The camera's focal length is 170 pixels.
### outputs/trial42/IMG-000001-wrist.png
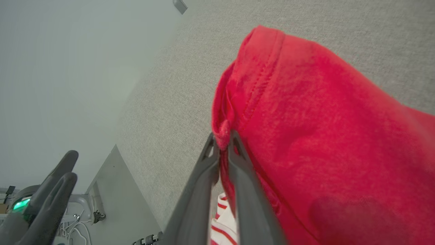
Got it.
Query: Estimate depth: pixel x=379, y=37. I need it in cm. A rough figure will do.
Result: 17 centimeters.
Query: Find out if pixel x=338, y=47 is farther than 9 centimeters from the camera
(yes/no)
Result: Yes.
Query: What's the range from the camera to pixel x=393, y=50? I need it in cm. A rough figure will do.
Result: 16 centimeters.
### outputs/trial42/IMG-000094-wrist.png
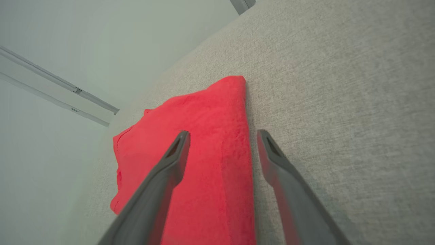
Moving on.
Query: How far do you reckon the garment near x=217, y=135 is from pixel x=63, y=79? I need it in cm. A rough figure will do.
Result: 125 centimeters.
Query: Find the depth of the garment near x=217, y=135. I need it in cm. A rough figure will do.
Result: 14 centimeters.
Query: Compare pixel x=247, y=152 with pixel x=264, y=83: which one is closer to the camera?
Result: Pixel x=247, y=152.
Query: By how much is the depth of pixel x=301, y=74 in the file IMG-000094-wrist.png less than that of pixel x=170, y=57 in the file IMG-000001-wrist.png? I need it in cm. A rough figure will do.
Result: 24 centimeters.
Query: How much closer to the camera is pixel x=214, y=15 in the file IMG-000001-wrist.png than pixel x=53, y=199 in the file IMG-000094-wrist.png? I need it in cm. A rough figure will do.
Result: 38 centimeters.
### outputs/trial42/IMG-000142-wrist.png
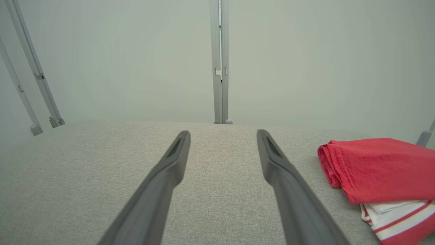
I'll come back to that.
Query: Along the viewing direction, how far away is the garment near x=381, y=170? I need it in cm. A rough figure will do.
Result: 25 centimeters.
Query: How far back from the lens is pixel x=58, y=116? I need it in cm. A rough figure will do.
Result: 104 centimeters.
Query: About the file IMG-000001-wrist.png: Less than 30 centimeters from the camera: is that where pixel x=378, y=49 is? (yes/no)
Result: Yes.
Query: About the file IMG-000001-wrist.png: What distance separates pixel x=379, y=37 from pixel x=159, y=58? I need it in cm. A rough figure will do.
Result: 42 centimeters.
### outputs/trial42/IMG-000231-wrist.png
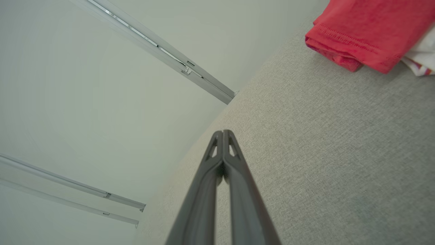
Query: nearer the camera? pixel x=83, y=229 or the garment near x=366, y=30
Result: The garment near x=366, y=30.
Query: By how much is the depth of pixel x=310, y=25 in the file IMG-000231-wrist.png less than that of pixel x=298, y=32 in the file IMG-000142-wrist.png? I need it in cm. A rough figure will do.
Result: 34 centimeters.
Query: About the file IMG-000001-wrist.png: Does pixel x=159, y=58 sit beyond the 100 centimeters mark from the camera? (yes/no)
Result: No.
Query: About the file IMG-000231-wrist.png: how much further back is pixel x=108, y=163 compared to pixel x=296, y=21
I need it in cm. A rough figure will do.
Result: 35 centimeters.
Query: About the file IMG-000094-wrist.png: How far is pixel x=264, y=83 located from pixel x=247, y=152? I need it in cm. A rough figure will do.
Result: 8 centimeters.
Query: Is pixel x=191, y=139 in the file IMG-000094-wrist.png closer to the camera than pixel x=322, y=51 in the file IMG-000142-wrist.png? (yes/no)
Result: Yes.
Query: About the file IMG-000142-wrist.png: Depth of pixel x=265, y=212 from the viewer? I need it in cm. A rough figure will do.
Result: 24 centimeters.
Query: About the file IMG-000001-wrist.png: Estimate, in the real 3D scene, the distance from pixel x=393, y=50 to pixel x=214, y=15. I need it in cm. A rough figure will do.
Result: 33 centimeters.
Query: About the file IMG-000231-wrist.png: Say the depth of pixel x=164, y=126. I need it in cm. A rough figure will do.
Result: 90 centimeters.
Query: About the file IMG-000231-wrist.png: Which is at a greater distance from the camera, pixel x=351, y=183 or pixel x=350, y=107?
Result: Pixel x=350, y=107.
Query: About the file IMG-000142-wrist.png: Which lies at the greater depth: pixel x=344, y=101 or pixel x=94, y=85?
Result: Pixel x=94, y=85.
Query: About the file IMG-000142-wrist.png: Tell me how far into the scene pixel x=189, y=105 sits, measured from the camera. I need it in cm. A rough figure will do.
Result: 87 centimeters.
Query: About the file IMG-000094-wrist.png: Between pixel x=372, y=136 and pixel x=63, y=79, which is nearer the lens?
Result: Pixel x=372, y=136.
